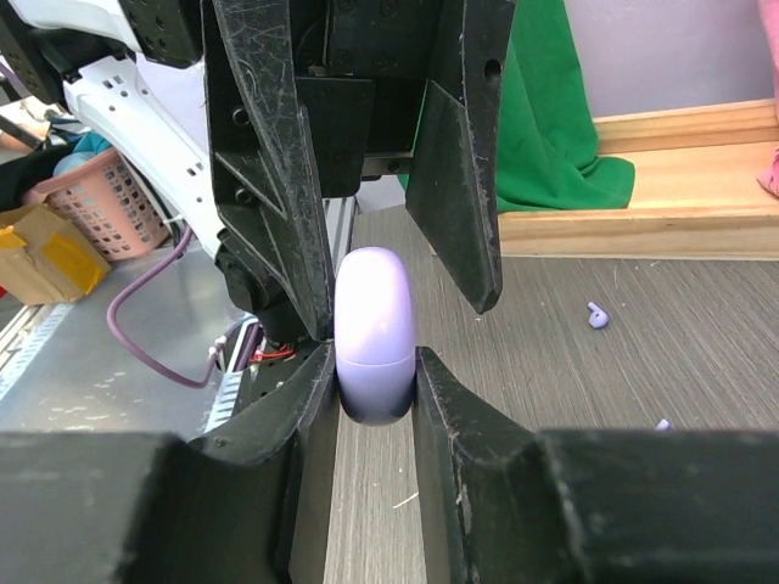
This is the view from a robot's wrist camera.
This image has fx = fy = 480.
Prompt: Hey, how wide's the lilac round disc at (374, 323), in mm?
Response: 20 mm

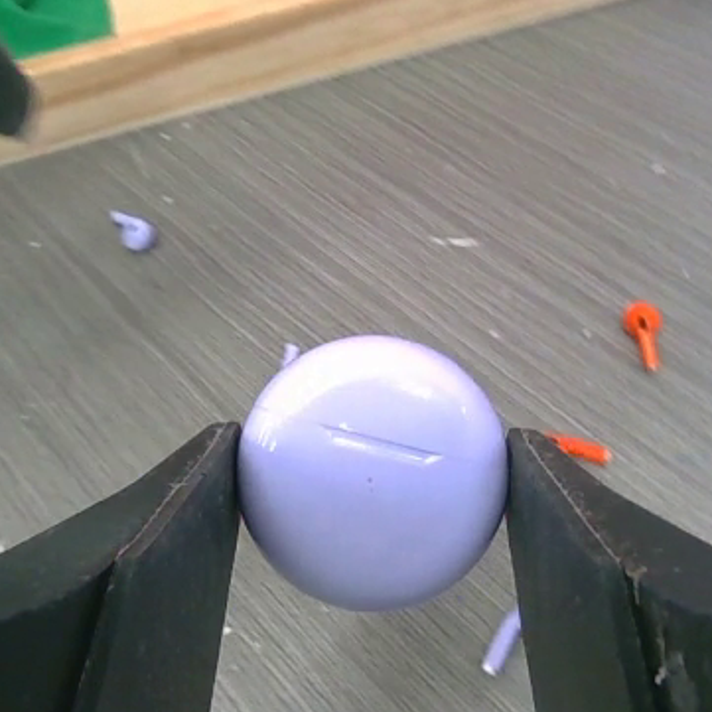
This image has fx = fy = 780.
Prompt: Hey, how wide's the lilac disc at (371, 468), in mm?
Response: 47 mm

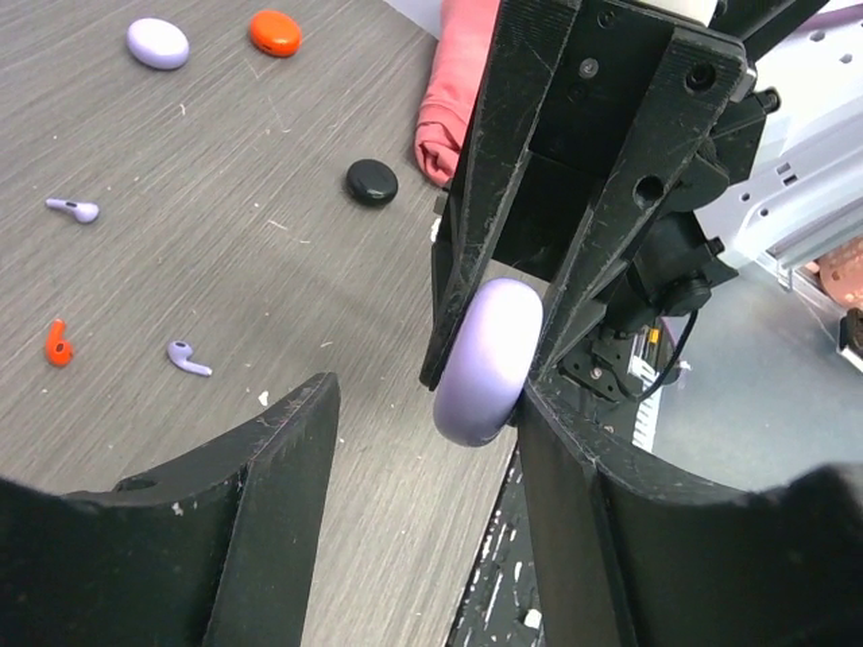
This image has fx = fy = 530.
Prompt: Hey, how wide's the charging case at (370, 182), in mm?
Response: 48 mm

